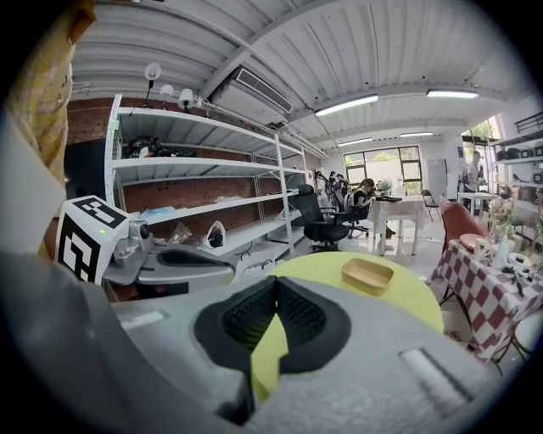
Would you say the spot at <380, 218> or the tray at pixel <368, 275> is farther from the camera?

spot at <380, 218>

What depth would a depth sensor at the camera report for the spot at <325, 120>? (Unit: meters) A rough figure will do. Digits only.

3.0

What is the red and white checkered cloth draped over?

The checkered cloth is draped over a table on the right.

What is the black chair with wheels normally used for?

It is normally used for sitting at a desk.

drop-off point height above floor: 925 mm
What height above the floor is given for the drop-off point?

The drop-off point is given as 925 mm above the floor.

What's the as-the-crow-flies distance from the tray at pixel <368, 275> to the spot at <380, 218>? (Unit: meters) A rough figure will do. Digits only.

1.5

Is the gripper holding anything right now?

No, the gripper isn't holding anything.

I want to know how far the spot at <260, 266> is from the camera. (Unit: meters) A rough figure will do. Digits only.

1.3

